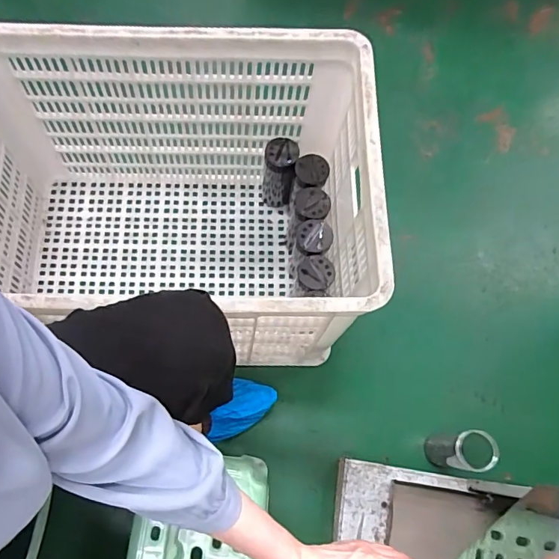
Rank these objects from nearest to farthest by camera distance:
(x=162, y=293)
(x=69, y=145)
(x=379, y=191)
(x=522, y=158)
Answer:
(x=162, y=293)
(x=379, y=191)
(x=69, y=145)
(x=522, y=158)

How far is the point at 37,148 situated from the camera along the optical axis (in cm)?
82.8

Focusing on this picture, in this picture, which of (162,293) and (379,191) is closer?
(162,293)

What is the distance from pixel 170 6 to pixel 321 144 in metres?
0.583

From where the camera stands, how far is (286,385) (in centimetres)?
85.7

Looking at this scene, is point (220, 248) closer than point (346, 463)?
No

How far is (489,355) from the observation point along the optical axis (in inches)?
35.96

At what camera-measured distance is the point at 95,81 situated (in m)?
0.734

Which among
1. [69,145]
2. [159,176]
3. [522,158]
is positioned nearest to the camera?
[69,145]

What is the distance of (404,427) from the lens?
861mm

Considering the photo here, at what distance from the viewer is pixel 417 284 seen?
0.952 meters

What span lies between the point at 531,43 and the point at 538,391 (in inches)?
31.09

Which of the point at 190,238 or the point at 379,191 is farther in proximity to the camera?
the point at 190,238

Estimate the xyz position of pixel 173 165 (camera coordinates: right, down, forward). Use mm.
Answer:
(-214, -224, 931)

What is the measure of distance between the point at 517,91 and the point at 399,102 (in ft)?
0.870

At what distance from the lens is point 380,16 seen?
115.2cm

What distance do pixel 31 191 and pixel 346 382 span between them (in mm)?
697

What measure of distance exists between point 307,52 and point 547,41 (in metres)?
0.749

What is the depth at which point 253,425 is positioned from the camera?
82.9 centimetres

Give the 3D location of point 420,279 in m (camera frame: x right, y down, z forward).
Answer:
(0.275, 0.004, 0.953)

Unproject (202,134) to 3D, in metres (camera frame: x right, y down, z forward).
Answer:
(-0.142, -0.259, 0.857)

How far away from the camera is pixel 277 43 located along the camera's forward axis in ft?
2.276

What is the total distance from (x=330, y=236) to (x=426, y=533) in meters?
0.515
